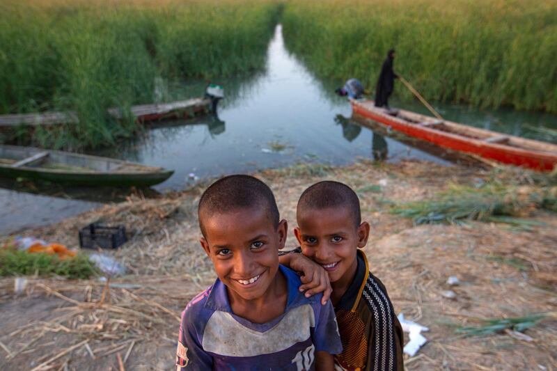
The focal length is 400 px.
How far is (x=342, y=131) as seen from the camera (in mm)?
10562

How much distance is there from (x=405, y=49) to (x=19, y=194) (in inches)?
416

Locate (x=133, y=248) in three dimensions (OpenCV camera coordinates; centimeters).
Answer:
(-184, 80, 502)

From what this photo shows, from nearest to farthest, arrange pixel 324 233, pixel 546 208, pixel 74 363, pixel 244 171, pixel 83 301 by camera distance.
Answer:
1. pixel 324 233
2. pixel 74 363
3. pixel 83 301
4. pixel 546 208
5. pixel 244 171

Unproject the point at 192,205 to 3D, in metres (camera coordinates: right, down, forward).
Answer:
(-1.36, 0.32, 6.27)

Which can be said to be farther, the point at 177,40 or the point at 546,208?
the point at 177,40

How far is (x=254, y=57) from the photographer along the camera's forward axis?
16.3m

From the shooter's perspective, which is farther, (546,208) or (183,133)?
(183,133)

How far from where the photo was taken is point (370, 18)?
15.5 m

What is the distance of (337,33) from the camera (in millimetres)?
14594

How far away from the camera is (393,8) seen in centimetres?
1883

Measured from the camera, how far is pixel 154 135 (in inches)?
397

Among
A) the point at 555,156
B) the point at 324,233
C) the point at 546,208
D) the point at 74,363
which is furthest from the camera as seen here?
the point at 555,156

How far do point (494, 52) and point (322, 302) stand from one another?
11.6 metres

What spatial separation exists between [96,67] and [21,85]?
1954mm

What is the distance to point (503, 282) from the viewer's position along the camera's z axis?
11.2 ft

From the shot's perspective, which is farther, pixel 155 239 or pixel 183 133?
pixel 183 133

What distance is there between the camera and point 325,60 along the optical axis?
1516 centimetres

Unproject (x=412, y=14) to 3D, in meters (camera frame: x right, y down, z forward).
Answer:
(5.44, -6.95, 16.06)

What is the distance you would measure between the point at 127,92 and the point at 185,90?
4.19 metres

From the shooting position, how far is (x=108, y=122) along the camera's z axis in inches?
366

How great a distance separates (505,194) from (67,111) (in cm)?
853

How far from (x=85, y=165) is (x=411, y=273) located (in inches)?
257
